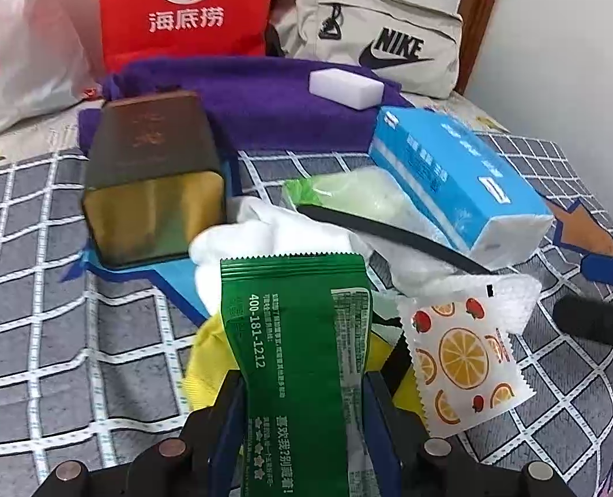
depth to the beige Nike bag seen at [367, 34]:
45.7 centimetres
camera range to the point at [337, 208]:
22.8 centimetres
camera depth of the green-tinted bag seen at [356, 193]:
23.8 centimetres
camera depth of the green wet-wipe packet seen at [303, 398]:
10.9 centimetres
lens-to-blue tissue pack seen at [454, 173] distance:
23.2 centimetres
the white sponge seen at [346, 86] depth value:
39.6 centimetres
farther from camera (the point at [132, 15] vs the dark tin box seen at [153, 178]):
the point at [132, 15]
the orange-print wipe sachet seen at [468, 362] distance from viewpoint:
14.2 centimetres
